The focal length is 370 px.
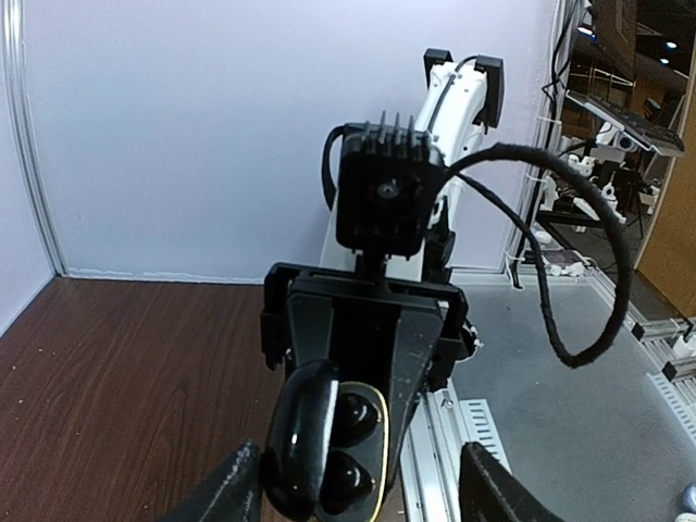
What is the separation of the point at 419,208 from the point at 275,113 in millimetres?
517

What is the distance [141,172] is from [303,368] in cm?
65.5

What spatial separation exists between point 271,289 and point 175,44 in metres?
0.558

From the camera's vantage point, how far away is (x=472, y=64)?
0.359 metres

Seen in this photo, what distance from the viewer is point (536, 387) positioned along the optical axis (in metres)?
0.469

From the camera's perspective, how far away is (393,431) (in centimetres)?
11.7

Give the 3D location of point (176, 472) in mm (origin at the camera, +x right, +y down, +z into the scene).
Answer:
(-202, 224, 333)

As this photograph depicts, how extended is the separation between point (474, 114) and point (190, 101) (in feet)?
1.512

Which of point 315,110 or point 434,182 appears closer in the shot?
point 434,182

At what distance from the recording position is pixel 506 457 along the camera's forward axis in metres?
0.375

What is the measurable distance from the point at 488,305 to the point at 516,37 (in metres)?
0.481

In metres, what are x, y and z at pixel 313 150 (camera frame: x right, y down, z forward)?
(-0.074, -0.206, 0.596)

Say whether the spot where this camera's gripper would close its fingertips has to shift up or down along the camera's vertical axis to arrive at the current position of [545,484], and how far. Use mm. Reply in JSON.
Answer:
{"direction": "down", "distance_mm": 194}

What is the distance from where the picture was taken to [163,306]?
57.9cm

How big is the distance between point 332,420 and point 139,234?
28.21 inches

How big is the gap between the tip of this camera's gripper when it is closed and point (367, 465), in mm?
8

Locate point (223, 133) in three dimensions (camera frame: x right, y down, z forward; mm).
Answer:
(-229, -237, 568)

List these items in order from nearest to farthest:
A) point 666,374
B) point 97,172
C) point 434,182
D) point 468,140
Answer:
point 434,182
point 468,140
point 666,374
point 97,172

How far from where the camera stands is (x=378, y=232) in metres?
0.139

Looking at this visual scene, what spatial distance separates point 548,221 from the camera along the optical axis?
1.004m

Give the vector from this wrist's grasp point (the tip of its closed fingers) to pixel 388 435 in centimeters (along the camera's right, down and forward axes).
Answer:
(0.9, 0.0, 1.8)

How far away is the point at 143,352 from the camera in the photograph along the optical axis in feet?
1.581

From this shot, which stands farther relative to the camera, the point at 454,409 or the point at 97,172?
the point at 97,172

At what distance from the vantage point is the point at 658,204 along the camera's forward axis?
228.6 cm

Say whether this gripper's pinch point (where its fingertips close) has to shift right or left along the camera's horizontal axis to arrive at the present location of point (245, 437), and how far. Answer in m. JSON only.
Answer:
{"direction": "left", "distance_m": 0.132}

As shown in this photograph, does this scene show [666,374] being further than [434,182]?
Yes

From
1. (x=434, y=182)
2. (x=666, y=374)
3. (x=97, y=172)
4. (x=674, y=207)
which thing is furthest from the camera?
(x=674, y=207)
